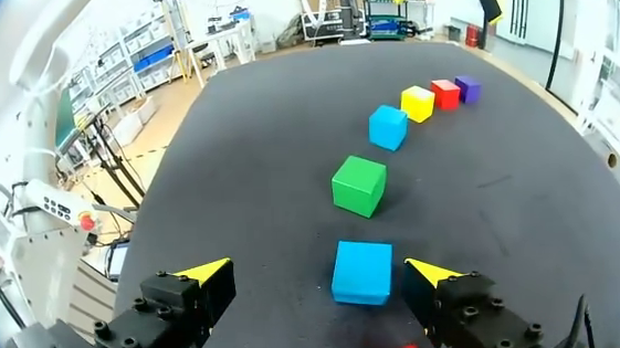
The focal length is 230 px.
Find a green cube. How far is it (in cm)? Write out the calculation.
Pixel: (359, 178)
Edges: (348, 210), (367, 161)
Size in the image = √((367 − 348)² + (210 − 161)²) = 53 px
Actual size ≈ 3.9 cm
Depth = focal length × actual size ÷ size in the image = 230 × 3.9 ÷ 53 = 16.9 cm
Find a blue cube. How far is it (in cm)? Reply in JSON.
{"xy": [361, 266], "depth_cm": 11.6}
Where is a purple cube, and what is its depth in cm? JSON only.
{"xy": [470, 88], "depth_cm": 26.3}
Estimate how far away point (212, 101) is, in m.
0.36
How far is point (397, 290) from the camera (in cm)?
13.0
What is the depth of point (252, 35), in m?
3.20
